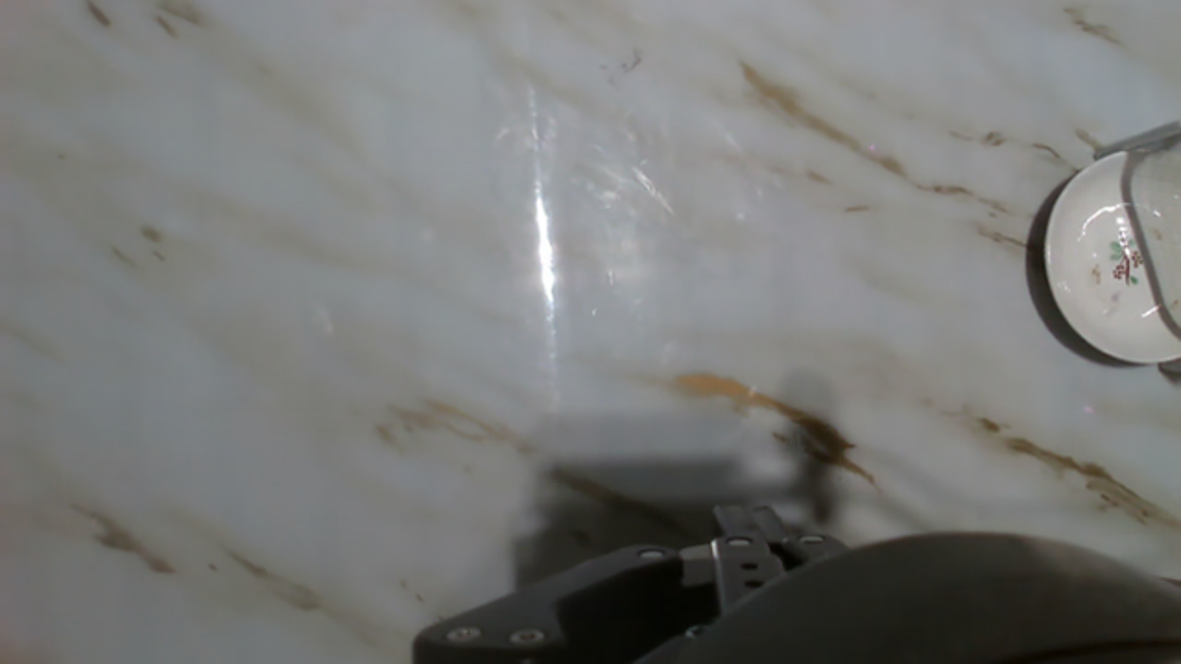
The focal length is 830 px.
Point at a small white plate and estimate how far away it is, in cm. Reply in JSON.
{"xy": [1097, 270], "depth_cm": 41.0}
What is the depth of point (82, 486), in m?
0.395
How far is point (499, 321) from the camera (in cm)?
40.4
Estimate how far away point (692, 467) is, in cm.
40.7
